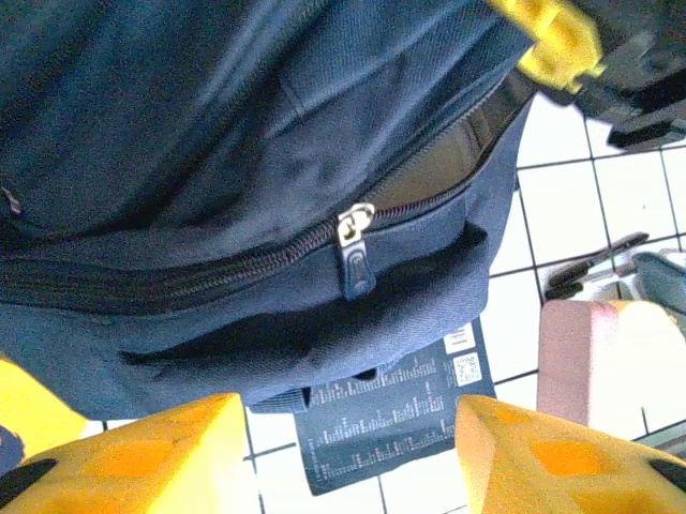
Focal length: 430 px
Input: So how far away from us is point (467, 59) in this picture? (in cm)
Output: ~12.9cm
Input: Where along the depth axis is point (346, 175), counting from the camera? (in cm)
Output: ~13.6cm
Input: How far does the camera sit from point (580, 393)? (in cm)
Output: ~36.9cm
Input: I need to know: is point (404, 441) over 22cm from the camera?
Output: yep
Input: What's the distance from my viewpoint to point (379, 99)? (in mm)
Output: ~129mm
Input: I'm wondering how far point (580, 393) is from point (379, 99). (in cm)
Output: ~35.4cm
